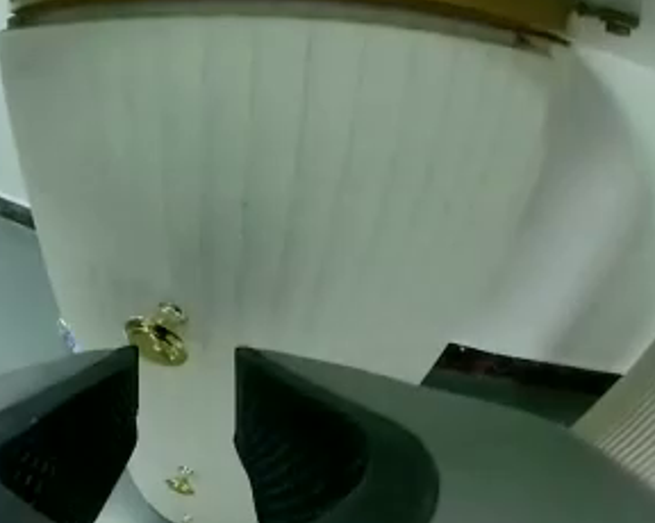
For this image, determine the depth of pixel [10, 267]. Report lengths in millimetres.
The estimated depth of pixel [10, 267] from the camera is 758 mm.
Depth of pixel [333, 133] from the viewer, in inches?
Pixel [333, 133] is at a depth of 3 in.
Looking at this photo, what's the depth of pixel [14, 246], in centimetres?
The distance between the lens and pixel [14, 246] is 82 cm.
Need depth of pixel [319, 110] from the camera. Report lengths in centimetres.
Relative to the camera, pixel [319, 110] sits at a depth of 7 cm.
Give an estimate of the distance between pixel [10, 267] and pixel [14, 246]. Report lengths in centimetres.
The distance of pixel [10, 267] from pixel [14, 246] is about 12 cm.
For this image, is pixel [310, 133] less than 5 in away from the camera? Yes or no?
yes
